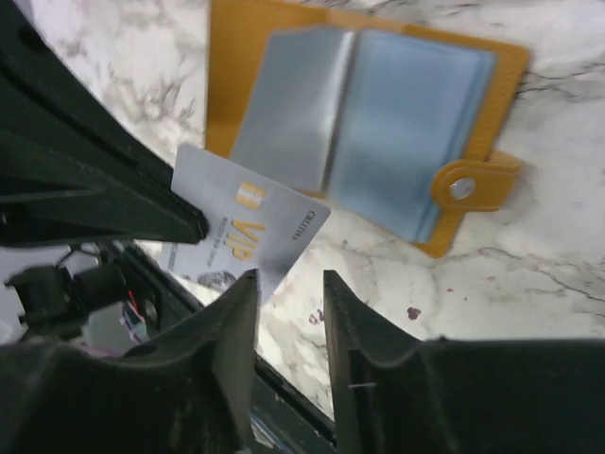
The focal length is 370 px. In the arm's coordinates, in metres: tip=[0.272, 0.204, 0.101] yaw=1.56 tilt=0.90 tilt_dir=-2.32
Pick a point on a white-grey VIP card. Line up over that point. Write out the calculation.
White-grey VIP card: at (263, 222)
Spot straight below the gripper: (391, 232)
Error right in the picture ≈ -0.002 m
Error up in the picture ≈ 0.025 m
Picture right, in the arm's axes = (cos(yaw), sin(yaw)) = (cos(1.56), sin(1.56)) = (0.011, 1.000)
Picture up, in the arm's axes = (-sin(yaw), cos(yaw)) = (-1.000, 0.011)
Move = error right × picture right + error up × picture up = -0.002 × (0.011, 1.000) + 0.025 × (-1.000, 0.011) = (-0.025, -0.002) m
Goal = tip + move = (0.272, 0.204) + (-0.025, -0.002) = (0.247, 0.202) m
Length of the move = √((-0.025)² + (-0.002)²) = 0.025 m
Lined up before the move (within 0.02 m)? 0.025 ≥ 0.02, so no
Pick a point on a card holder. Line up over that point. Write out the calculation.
Card holder: at (484, 174)
Spot straight below the gripper: (391, 232)
Error right in the picture ≈ 0.050 m
Error up in the picture ≈ 0.039 m
Picture right, in the arm's axes = (cos(yaw), sin(yaw)) = (cos(1.56), sin(1.56)) = (0.011, 1.000)
Picture up, in the arm's axes = (-sin(yaw), cos(yaw)) = (-1.000, 0.011)
Move = error right × picture right + error up × picture up = 0.050 × (0.011, 1.000) + 0.039 × (-1.000, 0.011) = (-0.038, 0.050) m
Goal = tip + move = (0.272, 0.204) + (-0.038, 0.050) = (0.234, 0.254) m
Length of the move = √((-0.038)² + 0.050²) = 0.063 m
Lined up before the move (within 0.02 m)? 0.063 ≥ 0.02, so no
